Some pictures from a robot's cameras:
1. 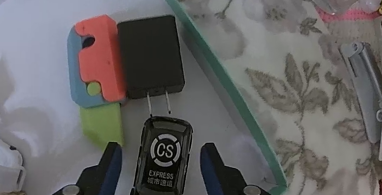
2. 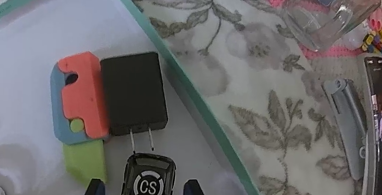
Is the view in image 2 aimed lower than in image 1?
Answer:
No.
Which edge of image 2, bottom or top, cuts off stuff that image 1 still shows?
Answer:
Bottom.
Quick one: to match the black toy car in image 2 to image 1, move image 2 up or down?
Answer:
Up.
